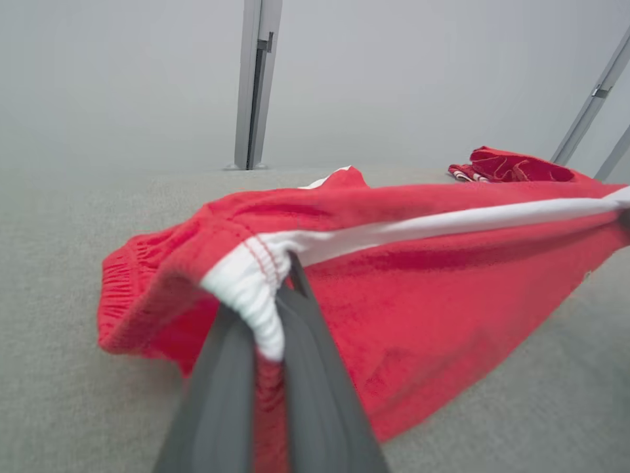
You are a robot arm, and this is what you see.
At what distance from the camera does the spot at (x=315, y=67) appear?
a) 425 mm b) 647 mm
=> b
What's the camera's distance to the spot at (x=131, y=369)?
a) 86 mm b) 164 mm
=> b
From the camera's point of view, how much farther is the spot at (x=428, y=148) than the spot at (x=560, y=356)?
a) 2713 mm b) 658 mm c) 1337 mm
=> b
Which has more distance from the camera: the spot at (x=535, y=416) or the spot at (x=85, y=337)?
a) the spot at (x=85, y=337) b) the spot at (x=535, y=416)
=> b
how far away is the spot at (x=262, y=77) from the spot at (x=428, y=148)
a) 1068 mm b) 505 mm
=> b
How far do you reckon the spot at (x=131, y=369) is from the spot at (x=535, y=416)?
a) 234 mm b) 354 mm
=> a
